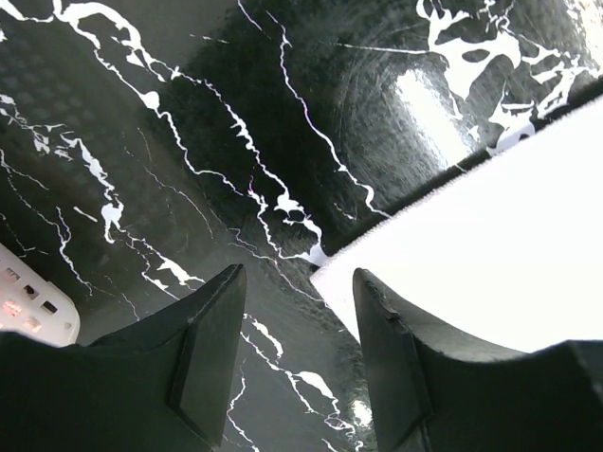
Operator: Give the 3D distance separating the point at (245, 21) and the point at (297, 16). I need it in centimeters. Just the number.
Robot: 1.9
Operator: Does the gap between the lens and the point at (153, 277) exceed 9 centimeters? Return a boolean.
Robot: true
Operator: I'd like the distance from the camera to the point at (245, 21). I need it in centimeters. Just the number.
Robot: 13.5
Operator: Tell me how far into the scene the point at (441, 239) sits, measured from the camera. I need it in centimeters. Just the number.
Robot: 16.9
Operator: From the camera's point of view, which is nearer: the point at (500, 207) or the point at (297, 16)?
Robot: point at (297, 16)
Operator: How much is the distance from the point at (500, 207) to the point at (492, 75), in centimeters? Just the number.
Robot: 5.6
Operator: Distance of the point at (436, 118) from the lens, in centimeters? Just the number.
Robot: 14.7
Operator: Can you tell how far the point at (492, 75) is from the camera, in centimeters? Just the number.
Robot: 14.0
